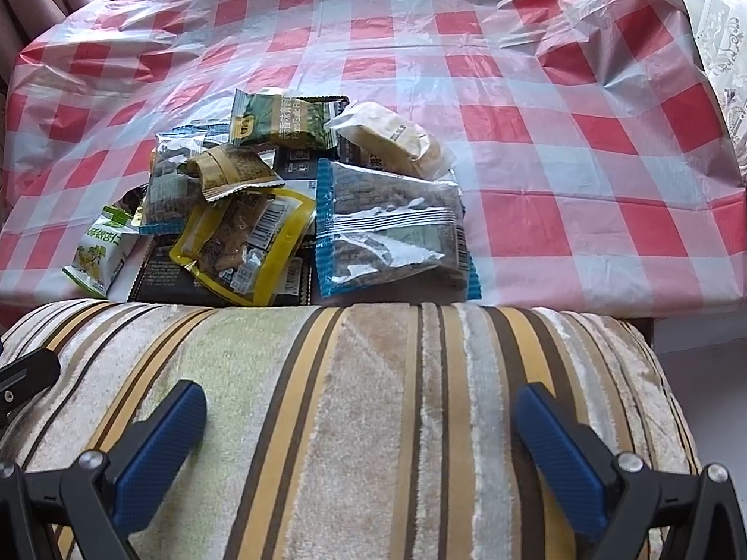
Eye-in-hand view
What's the grasp width for the blue-trimmed bag at (391, 229) (millimetres)?
78

what is distance of the yellow-edged pouch at (242, 247) to the camera
In millimetres, please.
203

